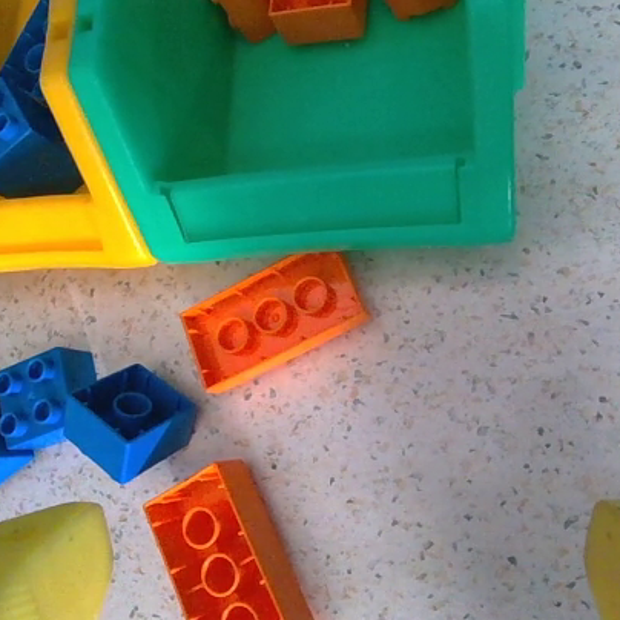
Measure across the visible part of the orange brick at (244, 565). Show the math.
Real size ≈ 3.6 cm
Edges: (178, 594), (282, 549)
Apparent size = √((282 - 178)² + (594 - 549)²) = 113 px
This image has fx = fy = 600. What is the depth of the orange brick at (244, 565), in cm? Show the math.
Depth = focal length · real size / apparent size = 600 · 3.6 / 113 = 19.1 cm
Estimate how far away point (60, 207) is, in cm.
20.5
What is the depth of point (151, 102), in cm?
19.0
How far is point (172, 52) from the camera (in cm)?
20.3
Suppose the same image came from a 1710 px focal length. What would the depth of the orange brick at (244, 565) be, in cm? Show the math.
Depth = focal length · real size / apparent size = 1710 · 3.6 / 113 = 54.5 cm
